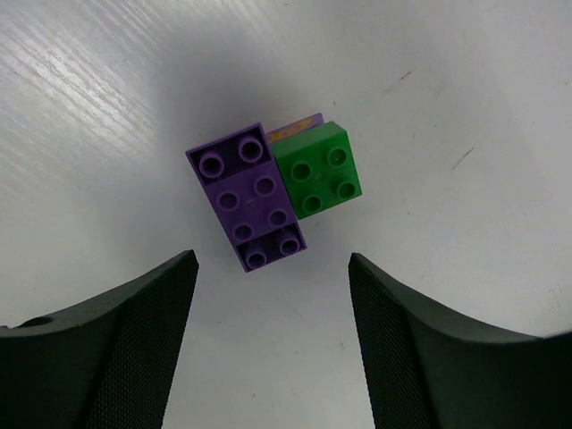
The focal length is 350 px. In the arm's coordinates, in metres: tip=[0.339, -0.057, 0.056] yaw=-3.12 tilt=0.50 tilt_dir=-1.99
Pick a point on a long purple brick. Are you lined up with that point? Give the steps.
Long purple brick: at (248, 197)
Spot straight below the gripper: (266, 245)
Error right in the picture: about -0.007 m
Error up in the picture: about 0.025 m
Picture right, in the arm's axes = (cos(yaw), sin(yaw)) = (cos(-3.12), sin(-3.12)) = (-1.000, -0.022)
Picture up, in the arm's axes = (-sin(yaw), cos(yaw)) = (0.022, -1.000)
Move = error right * picture right + error up * picture up = -0.007 * (-1.000, -0.022) + 0.025 * (0.022, -1.000) = (0.008, -0.025) m
Goal = tip + move = (0.339, -0.057) + (0.008, -0.025) = (0.347, -0.082) m
Length of the move = sqrt(0.008^2 + (-0.025)^2) = 0.026 m
Lined up (within 0.02 m)? 0.026 >= 0.02, so no
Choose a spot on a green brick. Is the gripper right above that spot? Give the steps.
Green brick: at (319, 170)
Spot straight below the gripper: (266, 245)
Error right in the picture: about 0.023 m
Error up in the picture: about 0.035 m
Picture right, in the arm's axes = (cos(yaw), sin(yaw)) = (cos(-3.12), sin(-3.12)) = (-1.000, -0.022)
Picture up, in the arm's axes = (-sin(yaw), cos(yaw)) = (0.022, -1.000)
Move = error right * picture right + error up * picture up = 0.023 * (-1.000, -0.022) + 0.035 * (0.022, -1.000) = (-0.022, -0.036) m
Goal = tip + move = (0.339, -0.057) + (-0.022, -0.036) = (0.317, -0.093) m
Length of the move = sqrt((-0.022)^2 + (-0.036)^2) = 0.042 m
Lined up (within 0.02 m)? 0.042 >= 0.02, so no
